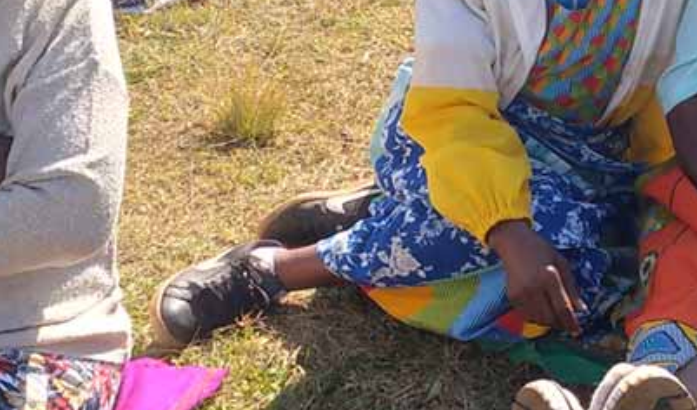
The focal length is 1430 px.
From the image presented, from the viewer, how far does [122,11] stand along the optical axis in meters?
5.91

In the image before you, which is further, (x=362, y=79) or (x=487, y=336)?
(x=362, y=79)

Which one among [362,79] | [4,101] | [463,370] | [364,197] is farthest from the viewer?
[362,79]

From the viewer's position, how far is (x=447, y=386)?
3.16 metres

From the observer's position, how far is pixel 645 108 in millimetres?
3252

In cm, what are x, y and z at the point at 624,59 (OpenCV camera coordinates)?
(60, -32, 312)

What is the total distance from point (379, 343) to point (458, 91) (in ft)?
2.30

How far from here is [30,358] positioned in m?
2.69

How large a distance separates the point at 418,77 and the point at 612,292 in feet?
2.21

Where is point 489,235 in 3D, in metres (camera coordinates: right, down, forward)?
(0.28, 0.06, 2.82)

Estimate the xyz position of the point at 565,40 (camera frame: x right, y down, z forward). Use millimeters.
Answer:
(469, -354, 3080)

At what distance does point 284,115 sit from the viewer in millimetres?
4766

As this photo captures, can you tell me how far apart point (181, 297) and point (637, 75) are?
118 centimetres

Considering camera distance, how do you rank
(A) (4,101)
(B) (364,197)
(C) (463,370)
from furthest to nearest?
(B) (364,197)
(C) (463,370)
(A) (4,101)

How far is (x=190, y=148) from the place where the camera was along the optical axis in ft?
15.2

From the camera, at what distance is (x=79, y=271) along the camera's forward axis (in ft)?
9.18

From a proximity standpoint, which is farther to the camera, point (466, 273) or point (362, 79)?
point (362, 79)

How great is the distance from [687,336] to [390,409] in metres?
0.68

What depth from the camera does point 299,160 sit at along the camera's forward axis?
4.49 meters

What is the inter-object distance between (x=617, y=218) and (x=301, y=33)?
8.26 feet

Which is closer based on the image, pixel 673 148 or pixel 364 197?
pixel 673 148

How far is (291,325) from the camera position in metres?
3.46

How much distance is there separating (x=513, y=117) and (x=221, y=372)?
0.87 meters
